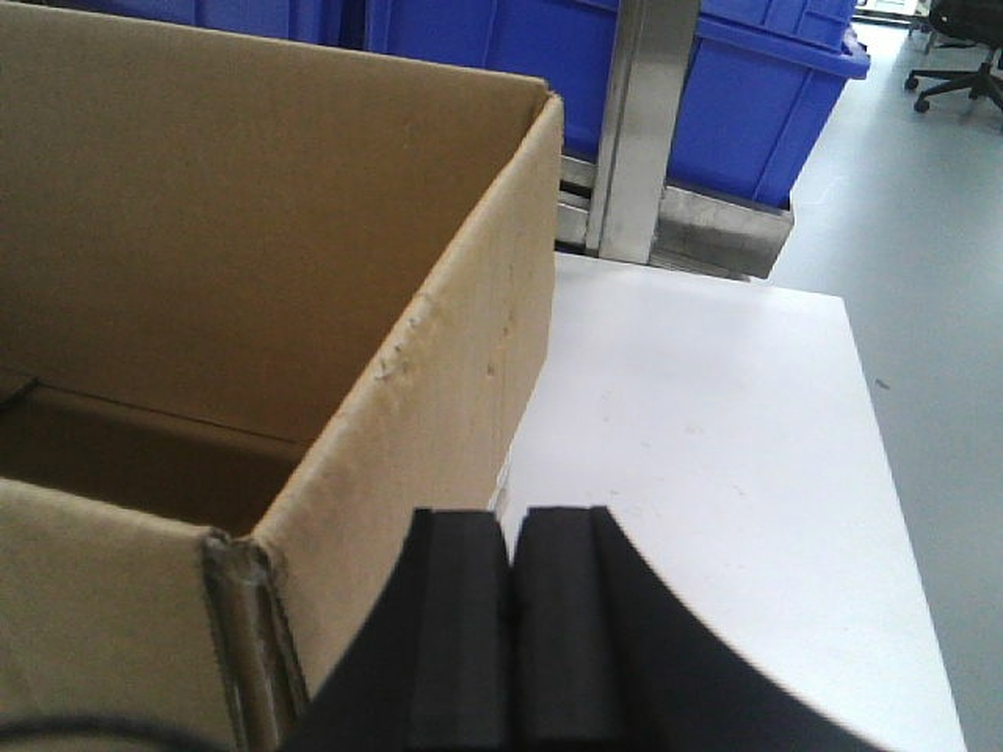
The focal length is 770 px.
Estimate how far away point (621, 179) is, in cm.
73.4
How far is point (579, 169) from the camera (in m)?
0.791
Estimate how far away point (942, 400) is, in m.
1.917
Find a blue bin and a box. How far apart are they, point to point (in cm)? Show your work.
Blue bin: pixel (760, 93), depth ≈ 73.9 cm
Box: pixel (276, 270), depth ≈ 41.3 cm
Difference across the image ≈ 41.8 cm
Depth difference = 73.9 - 41.3 = 32.6 cm
Distance = sqrt(difference across the image^2 + depth difference^2) = sqrt(41.8^2 + 32.6^2) = 53.0 cm
